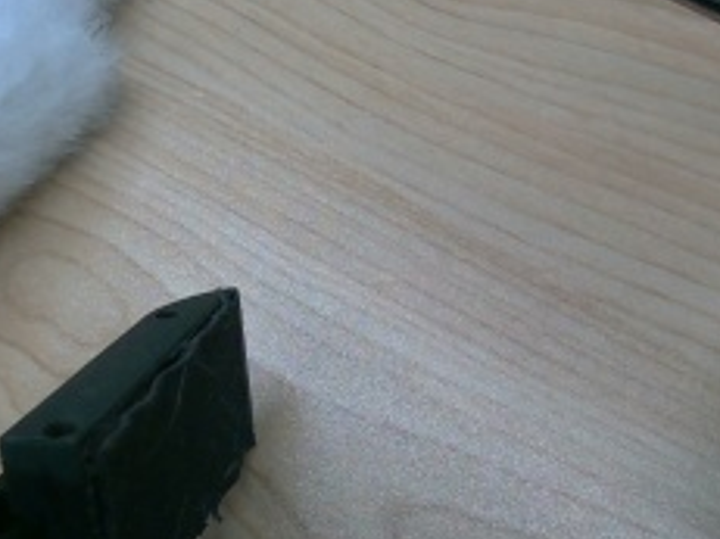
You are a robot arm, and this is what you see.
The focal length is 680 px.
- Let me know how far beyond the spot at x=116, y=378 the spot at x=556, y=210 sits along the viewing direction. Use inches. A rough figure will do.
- 2 in
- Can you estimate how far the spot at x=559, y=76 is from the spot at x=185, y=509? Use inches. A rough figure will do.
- 4 in
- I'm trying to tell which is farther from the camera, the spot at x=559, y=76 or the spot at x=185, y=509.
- The spot at x=559, y=76
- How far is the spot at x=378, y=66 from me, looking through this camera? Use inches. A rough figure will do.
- 5 in
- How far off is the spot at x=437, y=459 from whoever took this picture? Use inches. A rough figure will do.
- 4 in
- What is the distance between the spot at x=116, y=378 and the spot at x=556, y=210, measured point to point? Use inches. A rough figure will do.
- 3 in
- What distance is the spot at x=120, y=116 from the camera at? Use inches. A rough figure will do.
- 6 in
